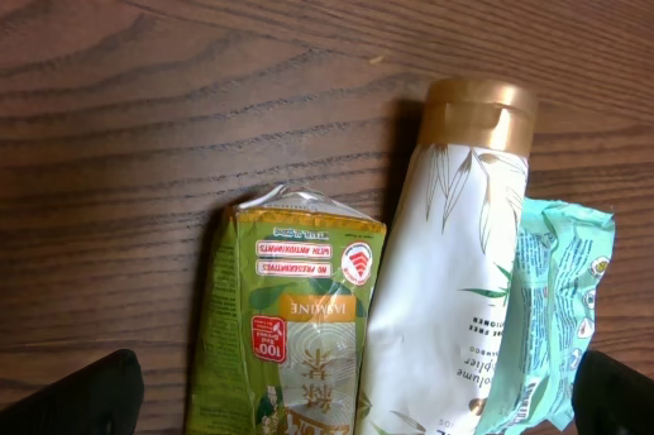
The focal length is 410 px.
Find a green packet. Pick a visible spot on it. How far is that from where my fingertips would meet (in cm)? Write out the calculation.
Where the fingertips would meet: pixel (347, 374), depth ≈ 9.5 cm
Green packet: pixel (567, 229), depth ≈ 20.5 cm
Ahead = object depth − fingertip depth = 20.5 − 9.5 = 11.0 cm
Right of the fingertips ≈ 10.9 cm
Down from the fingertips ≈ -3.3 cm
Distance = √(ahead² + right² + down²) = √(11.0² + 10.9² + (-3.3)²) = 15.8 cm
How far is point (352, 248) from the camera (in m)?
0.14
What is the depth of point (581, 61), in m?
0.25
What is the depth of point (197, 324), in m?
0.16
